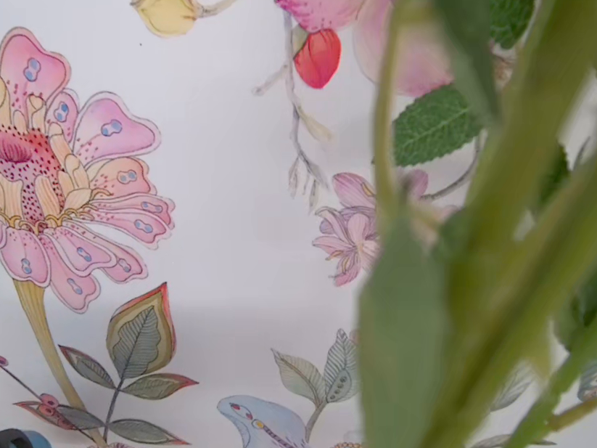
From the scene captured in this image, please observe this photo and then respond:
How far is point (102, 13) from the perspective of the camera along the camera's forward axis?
0.194 m

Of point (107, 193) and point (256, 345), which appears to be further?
point (256, 345)

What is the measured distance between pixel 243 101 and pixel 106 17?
62 mm

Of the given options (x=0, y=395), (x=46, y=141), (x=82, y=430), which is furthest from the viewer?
(x=82, y=430)

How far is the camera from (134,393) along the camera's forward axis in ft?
1.031

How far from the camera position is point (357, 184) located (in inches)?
9.24

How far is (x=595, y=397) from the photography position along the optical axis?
1.006ft

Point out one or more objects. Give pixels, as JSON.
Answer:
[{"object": "green stems", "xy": [413, 409]}]

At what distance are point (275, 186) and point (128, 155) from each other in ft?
0.229

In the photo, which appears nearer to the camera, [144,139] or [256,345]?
[144,139]

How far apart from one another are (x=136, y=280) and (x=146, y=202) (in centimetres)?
4.9

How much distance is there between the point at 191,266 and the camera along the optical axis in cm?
25.9

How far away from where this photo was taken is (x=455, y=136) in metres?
0.133

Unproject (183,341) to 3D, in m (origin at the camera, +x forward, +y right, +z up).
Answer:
(0.289, -0.071, -0.067)

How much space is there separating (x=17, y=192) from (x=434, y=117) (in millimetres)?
203

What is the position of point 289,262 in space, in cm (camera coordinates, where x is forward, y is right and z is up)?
(25.8, -0.6, -2.0)

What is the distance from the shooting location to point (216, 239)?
0.250 m

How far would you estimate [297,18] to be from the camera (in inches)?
7.76
